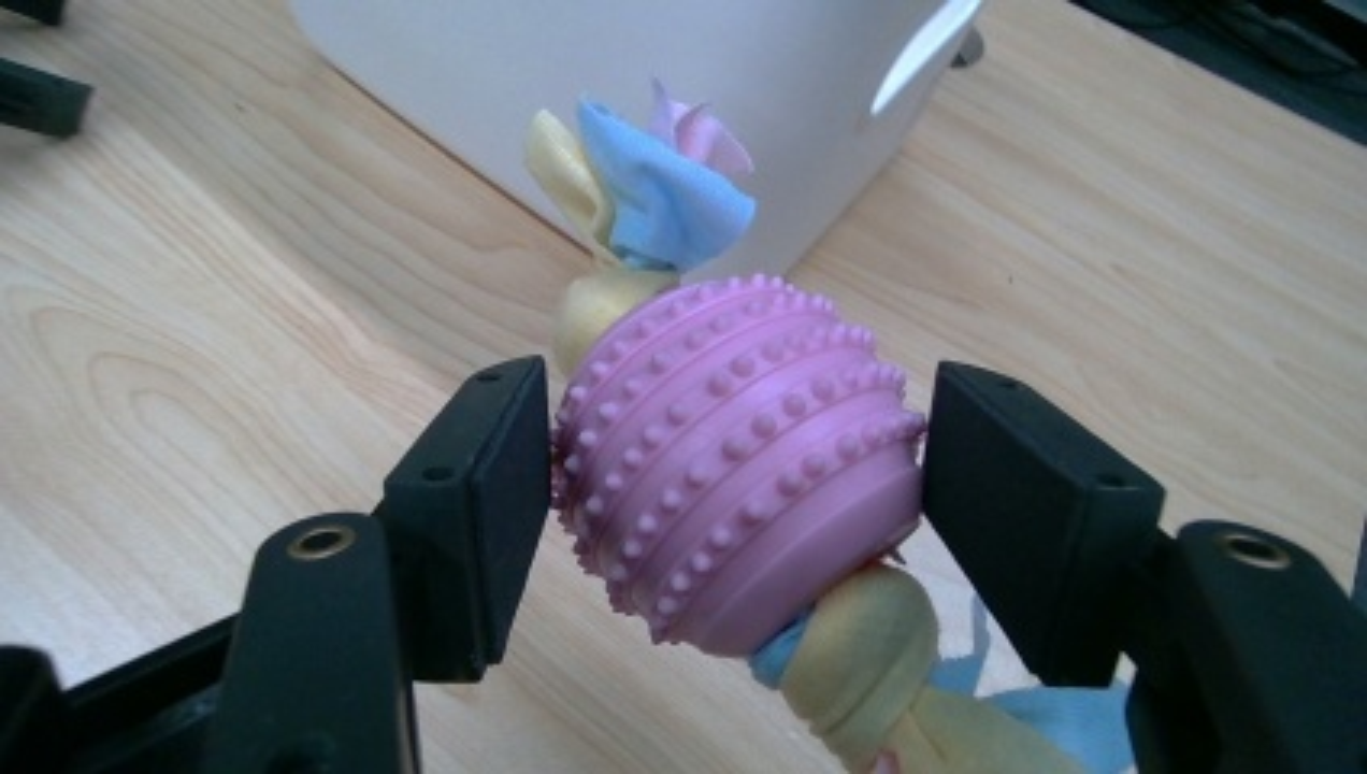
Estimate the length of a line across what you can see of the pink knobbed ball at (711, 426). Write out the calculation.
Actual size ≈ 4.6 cm
Endpoints: (628, 314), (829, 586)
Size in pixels = √((829 - 628)² + (586 - 314)²) = 338 px
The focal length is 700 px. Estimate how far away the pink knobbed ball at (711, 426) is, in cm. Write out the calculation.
Depth = focal length × actual size / size in pixels = 700 × 4.6 / 338 = 9.5 cm
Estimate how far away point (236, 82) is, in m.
0.30
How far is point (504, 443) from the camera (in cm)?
8.1
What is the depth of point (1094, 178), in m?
0.33
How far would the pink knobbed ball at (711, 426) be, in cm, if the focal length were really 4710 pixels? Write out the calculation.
Depth = focal length × actual size / size in pixels = 4710 × 4.6 / 338 = 64.1 cm
